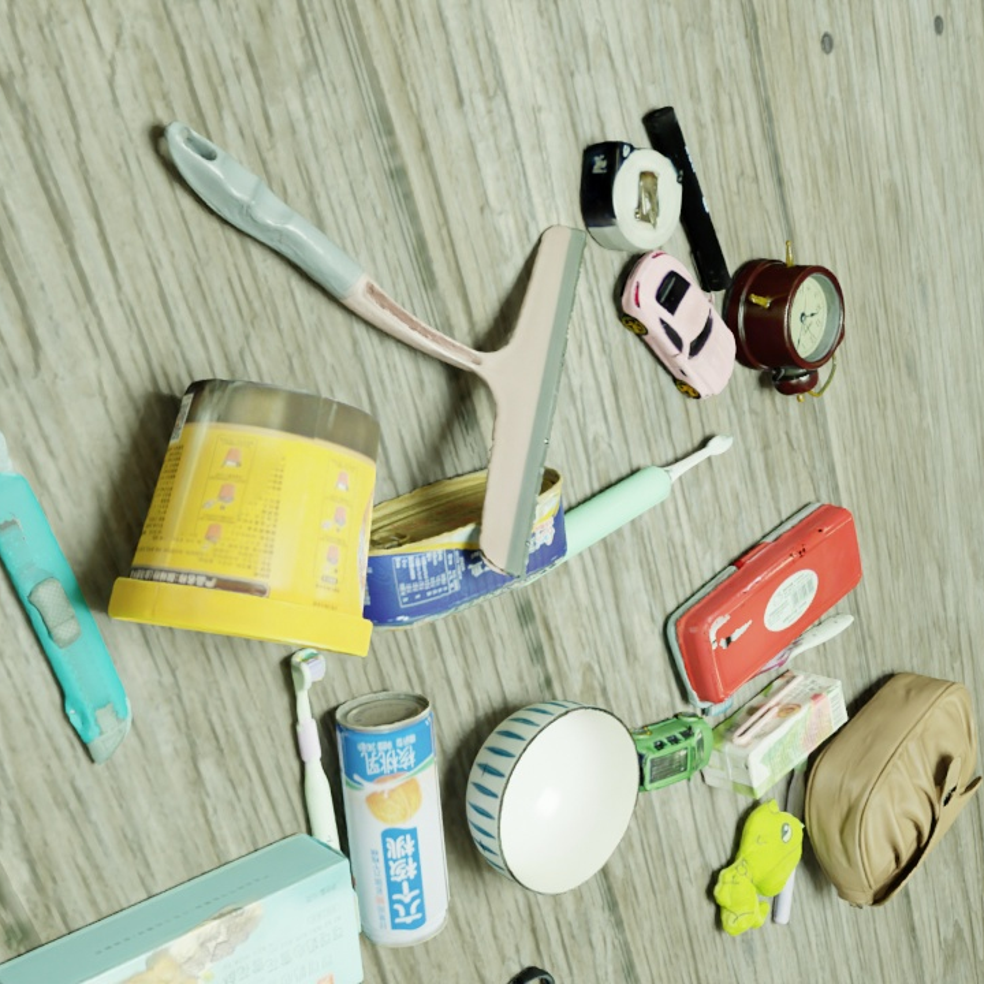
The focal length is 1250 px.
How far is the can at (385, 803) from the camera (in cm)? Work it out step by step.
Edges: (381, 691), (407, 946)
Physical size ≈ 14.5 cm
Size in pixels = √((407 - 381)² + (946 - 691)²) = 256 px
Distance = focal length × physical size / size in pixels = 1250 × 14.5 / 256 = 70.8 cm
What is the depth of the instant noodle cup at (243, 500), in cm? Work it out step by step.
Edges: (112, 586), (372, 625)
Physical size ≈ 12.5 cm
Size in pixels = √((372 - 112)² + (625 - 586)²) = 263 px
Distance = focal length × physical size / size in pixels = 1250 × 12.5 / 263 = 59.4 cm
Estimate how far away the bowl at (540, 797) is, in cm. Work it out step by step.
Edges: (553, 700), (553, 894)
Physical size ≈ 12.1 cm
Size in pixels = 894 - 700 = 194 px
Distance = focal length × physical size / size in pixels = 1250 × 12.1 / 194 = 78.0 cm
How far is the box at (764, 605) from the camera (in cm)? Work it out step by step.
Edges: (677, 672), (854, 520)
Physical size ≈ 17.8 cm
Size in pixels = √((854 - 677)² + (672 - 520)²) = 233 px
Distance = focal length × physical size / size in pixels = 1250 × 17.8 / 233 = 95.5 cm
